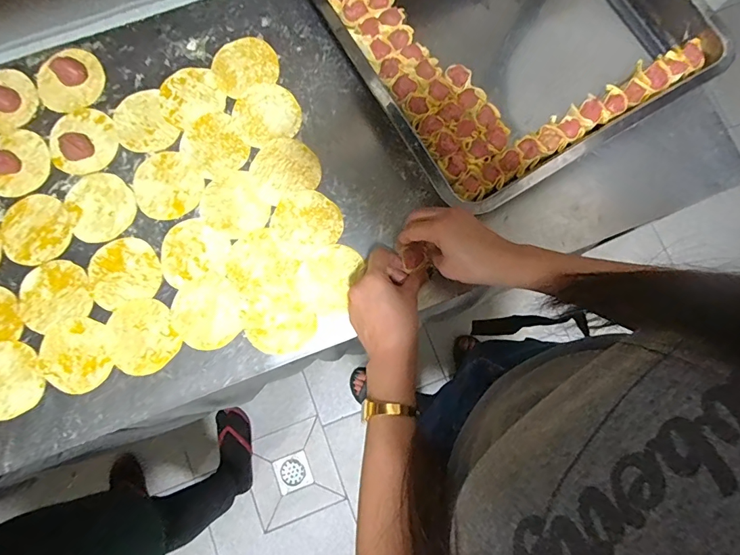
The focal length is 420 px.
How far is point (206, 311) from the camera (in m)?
0.488
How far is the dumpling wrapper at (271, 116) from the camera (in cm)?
53.2
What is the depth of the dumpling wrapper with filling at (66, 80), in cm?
52.7
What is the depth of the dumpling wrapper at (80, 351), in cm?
48.0
